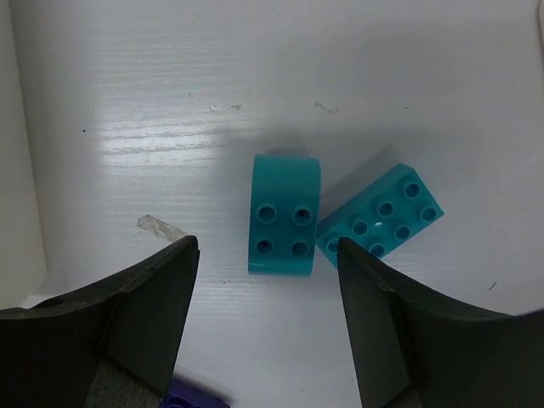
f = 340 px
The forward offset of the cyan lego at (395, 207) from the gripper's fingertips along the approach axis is 2.7 cm.
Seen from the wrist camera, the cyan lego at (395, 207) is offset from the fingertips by 6.5 cm to the right.
